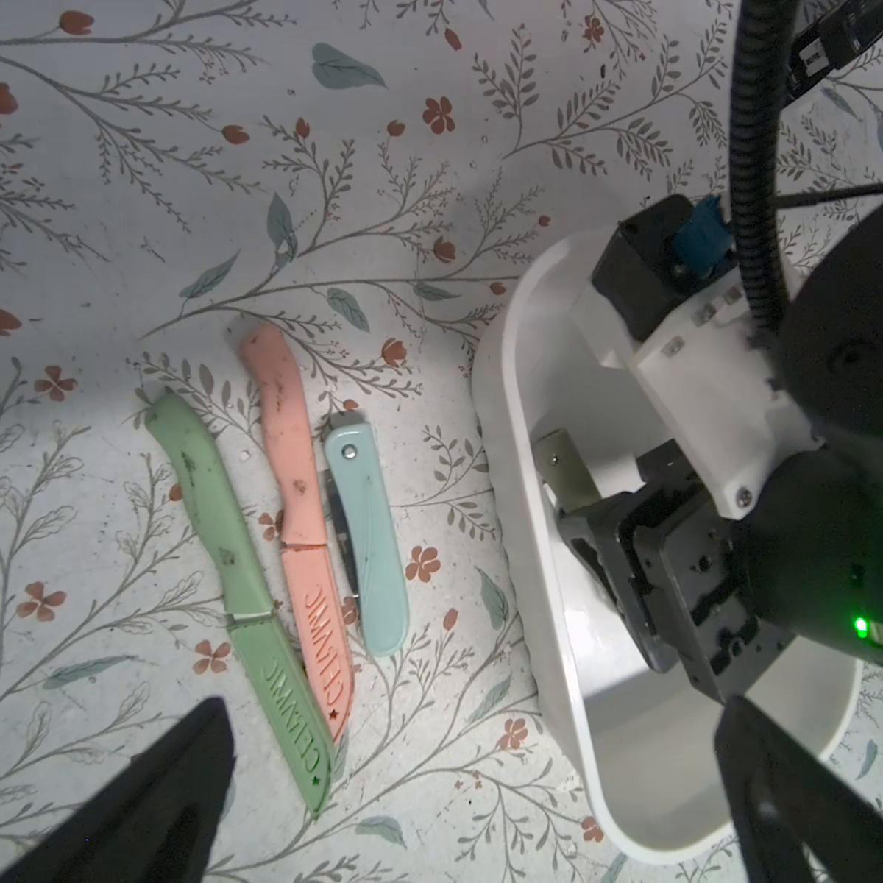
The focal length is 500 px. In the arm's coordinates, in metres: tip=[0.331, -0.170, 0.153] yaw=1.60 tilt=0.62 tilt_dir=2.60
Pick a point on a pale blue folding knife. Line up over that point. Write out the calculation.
Pale blue folding knife: pixel (366, 533)
Where the gripper would land: (365, 579)
Gap right in the image ≈ 0.002 m
Gap up in the image ≈ 0.019 m
Image right, in the arm's axes = (cos(yaw), sin(yaw)) = (cos(1.60), sin(1.60)) = (-0.029, 1.000)
Image up, in the arm's axes = (-sin(yaw), cos(yaw)) = (-1.000, -0.029)
Move = gap right × image right + gap up × image up = 0.002 × (-0.029, 1.000) + 0.019 × (-1.000, -0.029) = (-0.019, 0.001) m
Goal = tip + move = (0.331, -0.170) + (-0.019, 0.001) = (0.312, -0.169) m
Distance to move = √((-0.019)² + 0.001²) = 0.019 m
Already lined up (within 0.02 m)? 0.019 < 0.02, so yes
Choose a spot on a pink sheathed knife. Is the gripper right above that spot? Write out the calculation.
Pink sheathed knife: pixel (300, 520)
Where the gripper would land: (365, 579)
Gap right in the image ≈ -0.026 m
Gap up in the image ≈ 0.025 m
Image right, in the arm's axes = (cos(yaw), sin(yaw)) = (cos(1.60), sin(1.60)) = (-0.029, 1.000)
Image up, in the arm's axes = (-sin(yaw), cos(yaw)) = (-1.000, -0.029)
Move = gap right × image right + gap up × image up = -0.026 × (-0.029, 1.000) + 0.025 × (-1.000, -0.029) = (-0.024, -0.027) m
Goal = tip + move = (0.331, -0.170) + (-0.024, -0.027) = (0.307, -0.197) m
Distance to move = √((-0.024)² + (-0.027)²) = 0.036 m
Lined up (within 0.02 m)? 0.036 ≥ 0.02, so no
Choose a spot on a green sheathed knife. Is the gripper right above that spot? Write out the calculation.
Green sheathed knife: pixel (254, 566)
Where the gripper would land: (365, 579)
Gap right in the image ≈ -0.044 m
Gap up in the image ≈ 0.008 m
Image right, in the arm's axes = (cos(yaw), sin(yaw)) = (cos(1.60), sin(1.60)) = (-0.029, 1.000)
Image up, in the arm's axes = (-sin(yaw), cos(yaw)) = (-1.000, -0.029)
Move = gap right × image right + gap up × image up = -0.044 × (-0.029, 1.000) + 0.008 × (-1.000, -0.029) = (-0.007, -0.044) m
Goal = tip + move = (0.331, -0.170) + (-0.007, -0.044) = (0.324, -0.214) m
Distance to move = √((-0.007)² + (-0.044)²) = 0.045 m
Lined up (within 0.02 m)? 0.045 ≥ 0.02, so no
